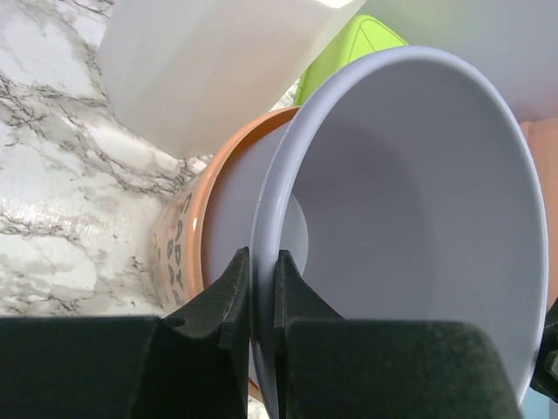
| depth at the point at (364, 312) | 297 mm |
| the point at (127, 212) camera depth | 416 mm |
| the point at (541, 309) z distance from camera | 244 mm |
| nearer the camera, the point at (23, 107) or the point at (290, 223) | The point at (290, 223) |
